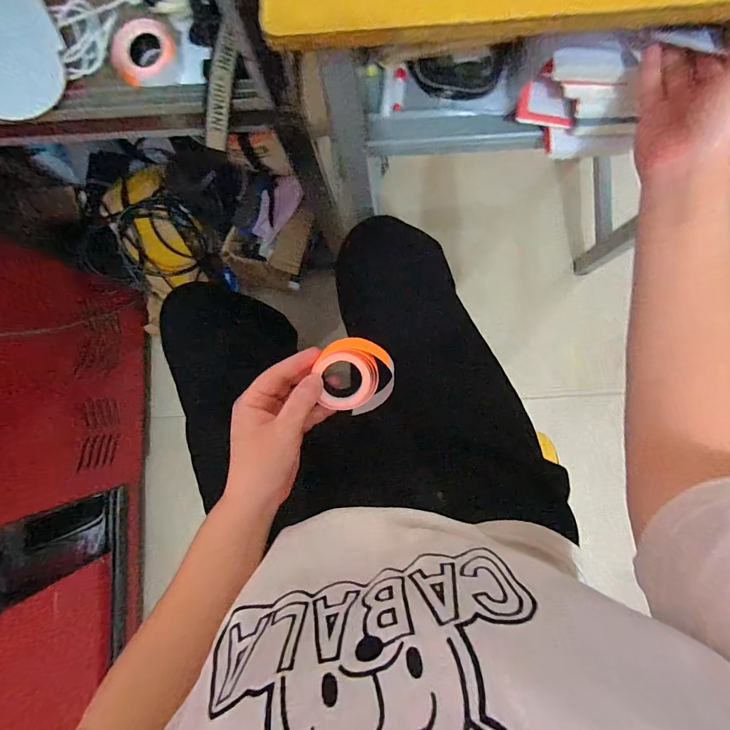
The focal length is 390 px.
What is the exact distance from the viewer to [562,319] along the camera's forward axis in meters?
0.92

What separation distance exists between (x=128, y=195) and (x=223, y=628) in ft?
2.56

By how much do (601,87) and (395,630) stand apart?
487mm

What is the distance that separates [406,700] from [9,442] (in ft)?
2.72

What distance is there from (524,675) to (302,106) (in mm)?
509

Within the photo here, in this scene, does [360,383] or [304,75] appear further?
[304,75]

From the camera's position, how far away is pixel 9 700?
26.24 inches

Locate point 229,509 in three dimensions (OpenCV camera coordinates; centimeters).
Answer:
(-11.0, 11.7, 31.6)

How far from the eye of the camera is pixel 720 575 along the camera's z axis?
0.21 metres

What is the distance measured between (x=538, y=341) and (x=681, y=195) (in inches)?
25.00

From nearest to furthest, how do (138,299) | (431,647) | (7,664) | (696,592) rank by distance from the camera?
1. (431,647)
2. (696,592)
3. (7,664)
4. (138,299)

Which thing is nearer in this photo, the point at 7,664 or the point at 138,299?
the point at 7,664

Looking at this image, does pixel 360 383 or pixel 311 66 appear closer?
pixel 360 383

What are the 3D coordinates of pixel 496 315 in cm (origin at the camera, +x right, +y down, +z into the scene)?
(31.0, -11.7, 91.6)

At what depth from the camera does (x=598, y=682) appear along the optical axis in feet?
0.55

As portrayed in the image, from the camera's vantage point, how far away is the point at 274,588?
0.881 ft

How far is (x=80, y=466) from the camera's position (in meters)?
0.84

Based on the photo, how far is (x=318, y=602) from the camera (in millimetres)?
247

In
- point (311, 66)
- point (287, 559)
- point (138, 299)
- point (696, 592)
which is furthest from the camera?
point (138, 299)

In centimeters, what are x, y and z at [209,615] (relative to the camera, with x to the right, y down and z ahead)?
(-12.6, 20.3, 31.3)

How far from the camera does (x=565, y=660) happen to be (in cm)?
17.8

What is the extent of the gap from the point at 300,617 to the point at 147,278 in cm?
79.6

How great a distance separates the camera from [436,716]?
171 millimetres
